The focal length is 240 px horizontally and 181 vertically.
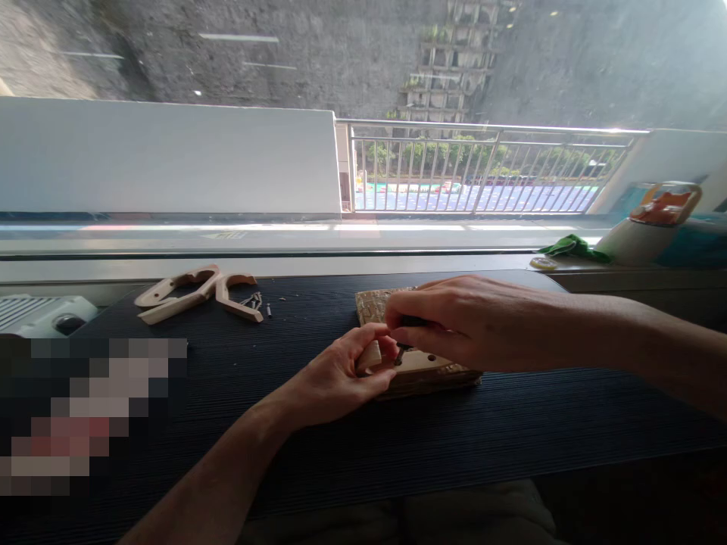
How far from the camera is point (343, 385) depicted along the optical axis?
194 mm

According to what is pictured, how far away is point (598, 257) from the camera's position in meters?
0.552

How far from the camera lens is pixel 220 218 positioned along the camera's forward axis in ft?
1.817

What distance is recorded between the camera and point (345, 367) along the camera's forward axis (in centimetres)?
20.5

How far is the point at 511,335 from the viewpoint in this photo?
0.112 metres

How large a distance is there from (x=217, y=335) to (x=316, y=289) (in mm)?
171

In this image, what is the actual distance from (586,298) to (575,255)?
633mm

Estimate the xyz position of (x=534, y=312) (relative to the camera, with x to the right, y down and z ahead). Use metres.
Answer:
(0.085, 0.027, 0.112)

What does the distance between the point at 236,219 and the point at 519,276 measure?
2.051ft

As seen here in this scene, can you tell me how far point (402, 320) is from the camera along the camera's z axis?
0.549 feet

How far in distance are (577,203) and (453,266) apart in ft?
12.786

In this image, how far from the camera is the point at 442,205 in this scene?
294.9 centimetres

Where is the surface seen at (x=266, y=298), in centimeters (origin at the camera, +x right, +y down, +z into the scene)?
(-16.3, 5.9, 42.7)

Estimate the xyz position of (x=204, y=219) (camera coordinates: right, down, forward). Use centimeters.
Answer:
(-33.5, -15.0, 54.6)

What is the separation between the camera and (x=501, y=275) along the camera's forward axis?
487mm

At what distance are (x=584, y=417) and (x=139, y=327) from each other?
0.540 m

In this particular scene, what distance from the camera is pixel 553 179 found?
284.5 centimetres
